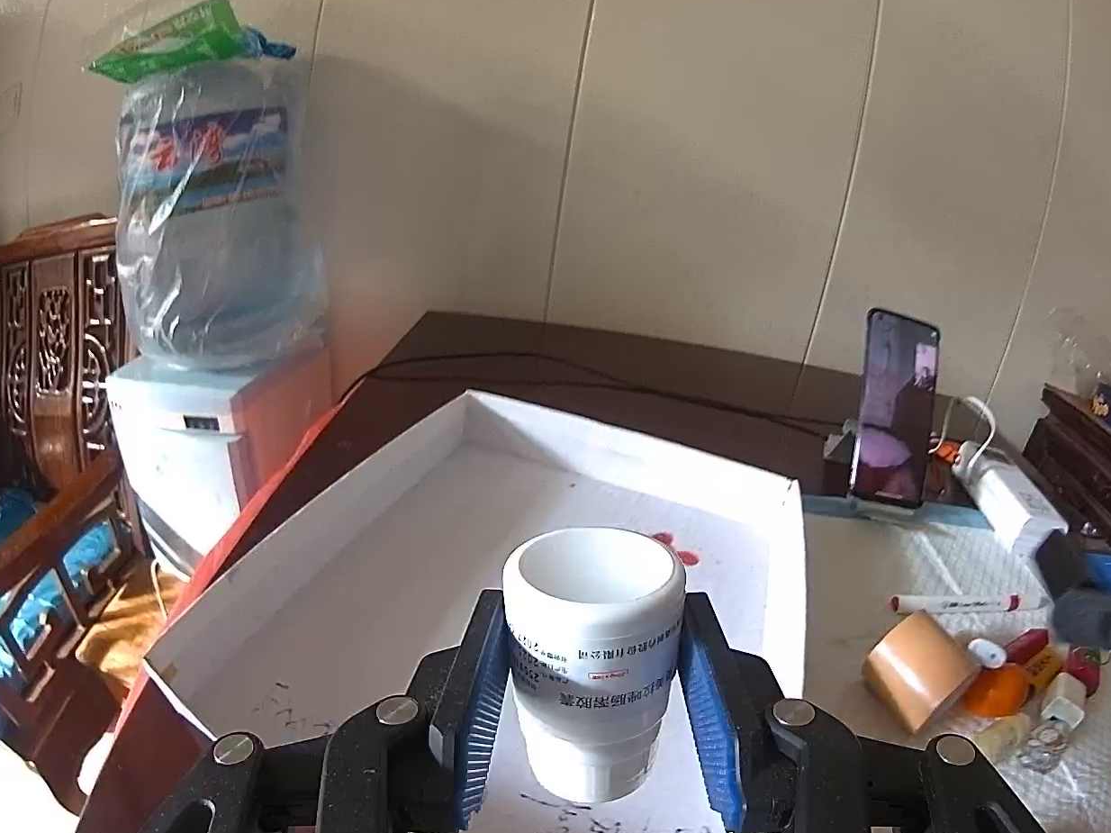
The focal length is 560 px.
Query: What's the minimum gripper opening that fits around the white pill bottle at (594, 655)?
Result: 3.1 cm
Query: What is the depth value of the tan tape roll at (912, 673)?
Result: 22.3 cm
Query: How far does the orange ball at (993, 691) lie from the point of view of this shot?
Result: 22.2 cm
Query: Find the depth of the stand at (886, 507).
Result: 40.4 cm
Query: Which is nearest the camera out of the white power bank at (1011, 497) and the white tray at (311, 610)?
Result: the white tray
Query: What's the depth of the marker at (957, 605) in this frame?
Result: 31.5 cm
